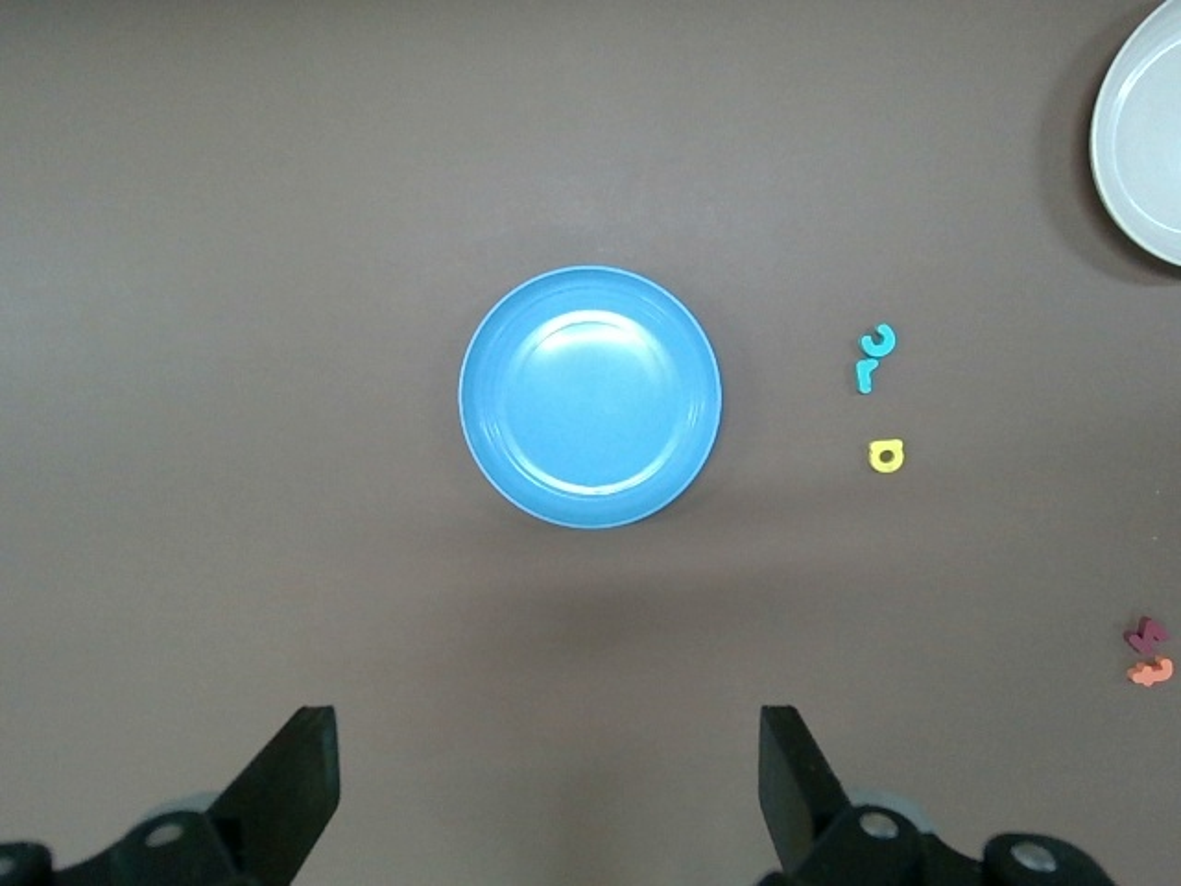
the blue plate_width: 19.7 cm
camera range to the blue plate: 55.2 cm
